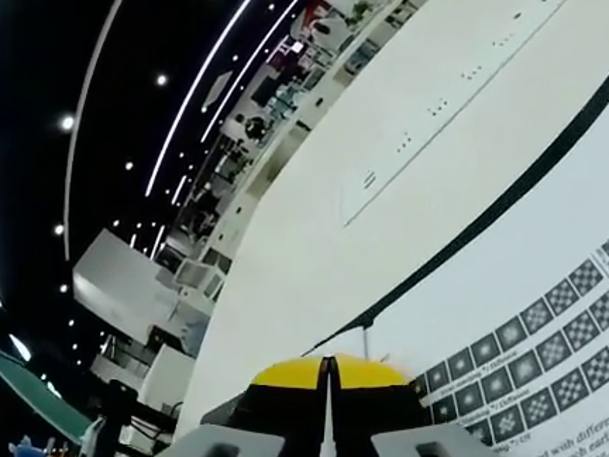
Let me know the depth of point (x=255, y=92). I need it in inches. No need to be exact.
I'd estimate 208 inches.
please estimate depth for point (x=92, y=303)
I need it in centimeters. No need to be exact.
I'd say 369 centimeters.
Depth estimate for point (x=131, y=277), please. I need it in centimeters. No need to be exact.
It's 392 centimeters away.
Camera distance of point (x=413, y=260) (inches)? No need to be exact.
6 inches, roughly.
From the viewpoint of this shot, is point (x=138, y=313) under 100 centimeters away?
Nope
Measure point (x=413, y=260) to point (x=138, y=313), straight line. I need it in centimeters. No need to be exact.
About 433 centimeters.
